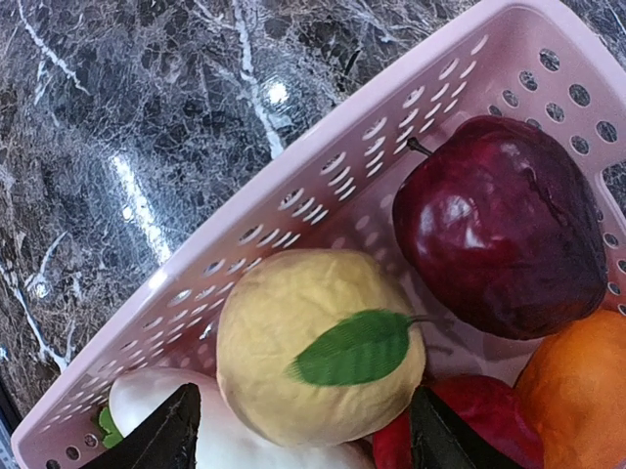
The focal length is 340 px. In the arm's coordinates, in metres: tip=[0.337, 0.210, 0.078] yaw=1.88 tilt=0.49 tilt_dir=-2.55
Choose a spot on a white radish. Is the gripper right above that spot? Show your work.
White radish: pixel (227, 445)
Going straight down, the gripper lands at: (305, 405)
Error right in the picture ≈ -0.034 m
Error up in the picture ≈ -0.030 m
Picture right, in the arm's axes = (cos(yaw), sin(yaw)) = (cos(1.88), sin(1.88)) = (-0.304, 0.953)
Picture up, in the arm's axes = (-sin(yaw), cos(yaw)) = (-0.953, -0.304)
Move = error right · picture right + error up · picture up = -0.034 · (-0.304, 0.953) + (-0.030) · (-0.953, -0.304) = (0.039, -0.023) m
Target = tip + move = (0.337, 0.210) + (0.039, -0.023) = (0.376, 0.187) m
Length of the move = √(0.039² + (-0.023)²) = 0.045 m
Lined up (within 0.02 m)? 0.045 ≥ 0.02, so no
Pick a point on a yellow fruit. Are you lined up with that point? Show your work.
Yellow fruit: pixel (291, 298)
Going straight down, the gripper lands at: (305, 405)
Error right in the picture ≈ -0.004 m
Error up in the picture ≈ 0.034 m
Picture right, in the arm's axes = (cos(yaw), sin(yaw)) = (cos(1.88), sin(1.88)) = (-0.304, 0.953)
Picture up, in the arm's axes = (-sin(yaw), cos(yaw)) = (-0.953, -0.304)
Move = error right · picture right + error up · picture up = -0.004 · (-0.304, 0.953) + 0.034 · (-0.953, -0.304) = (-0.031, -0.014) m
Target = tip + move = (0.337, 0.210) + (-0.031, -0.014) = (0.306, 0.196) m
Length of the move = √((-0.031)² + (-0.014)²) = 0.034 m
Lined up (within 0.02 m)? 0.034 ≥ 0.02, so no
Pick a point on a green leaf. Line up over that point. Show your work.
Green leaf: pixel (357, 352)
Going straight down, the gripper lands at: (305, 405)
Error right in the picture ≈ 0.016 m
Error up in the picture ≈ 0.019 m
Picture right, in the arm's axes = (cos(yaw), sin(yaw)) = (cos(1.88), sin(1.88)) = (-0.304, 0.953)
Picture up, in the arm's axes = (-sin(yaw), cos(yaw)) = (-0.953, -0.304)
Move = error right · picture right + error up · picture up = 0.016 · (-0.304, 0.953) + 0.019 · (-0.953, -0.304) = (-0.023, 0.009) m
Target = tip + move = (0.337, 0.210) + (-0.023, 0.009) = (0.314, 0.219) m
Length of the move = √((-0.023)² + 0.009²) = 0.025 m
Already lined up (within 0.02 m)? 0.025 ≥ 0.02, so no
